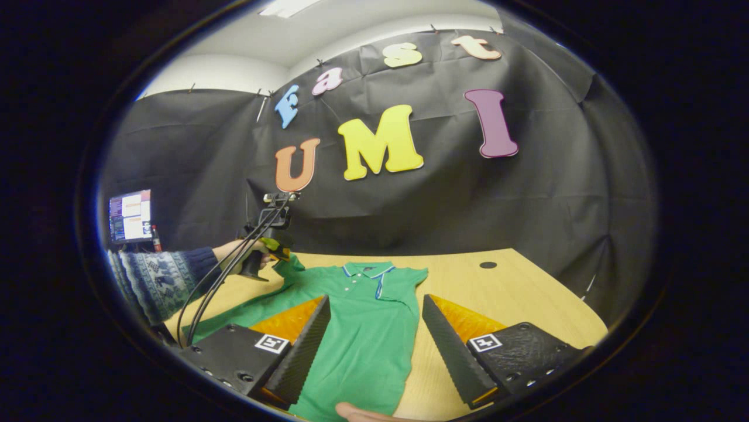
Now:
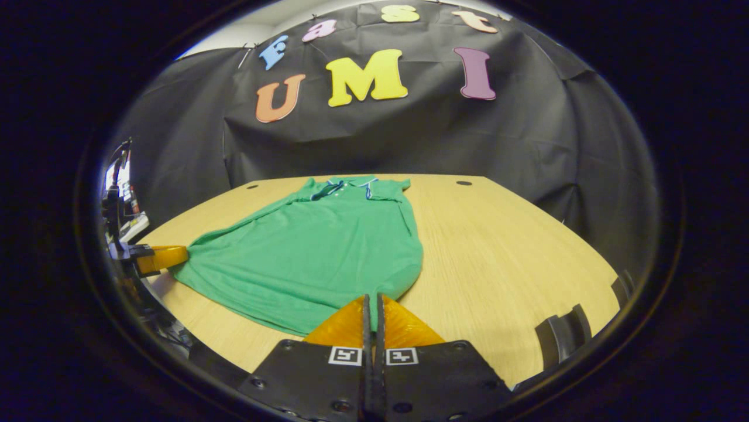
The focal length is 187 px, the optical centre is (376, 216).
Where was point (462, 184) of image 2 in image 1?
[485, 268]
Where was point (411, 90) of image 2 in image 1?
[427, 158]
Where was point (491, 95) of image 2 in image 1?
[513, 149]
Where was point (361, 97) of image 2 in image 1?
[376, 170]
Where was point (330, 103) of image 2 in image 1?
[346, 176]
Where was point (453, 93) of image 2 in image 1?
[472, 155]
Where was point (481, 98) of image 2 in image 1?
[502, 155]
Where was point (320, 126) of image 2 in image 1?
[339, 203]
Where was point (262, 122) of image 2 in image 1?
[282, 191]
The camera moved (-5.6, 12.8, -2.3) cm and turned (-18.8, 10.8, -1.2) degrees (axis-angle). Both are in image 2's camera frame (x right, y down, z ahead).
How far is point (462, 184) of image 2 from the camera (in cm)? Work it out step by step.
In image 1: (485, 268)
Lens distortion: too large to triangulate
Depth by eye ≈ 57.4 cm
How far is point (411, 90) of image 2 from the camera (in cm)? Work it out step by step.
In image 1: (427, 158)
Lens distortion: too large to triangulate
Depth by eye ≈ 56.0 cm
